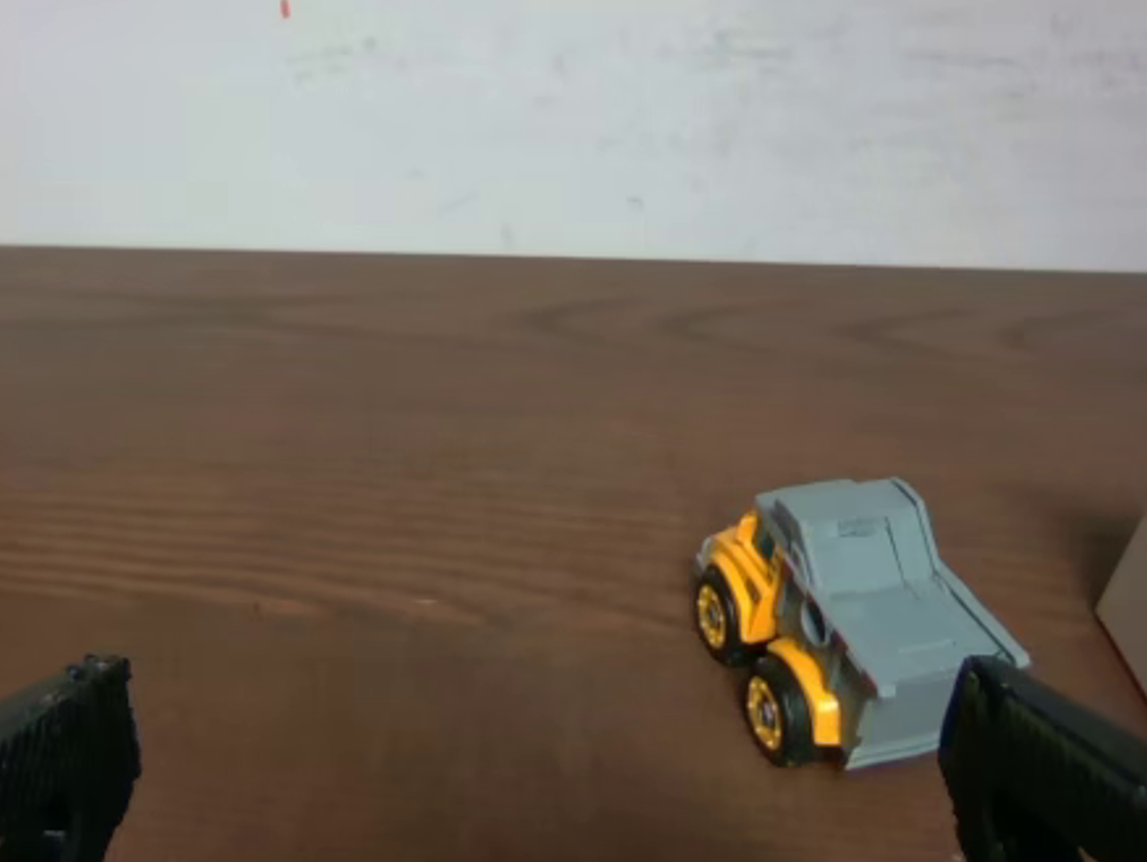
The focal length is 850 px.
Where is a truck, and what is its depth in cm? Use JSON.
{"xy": [849, 622], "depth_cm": 24.3}
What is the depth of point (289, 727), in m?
0.288
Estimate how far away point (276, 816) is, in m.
0.261
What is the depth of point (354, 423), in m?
0.444
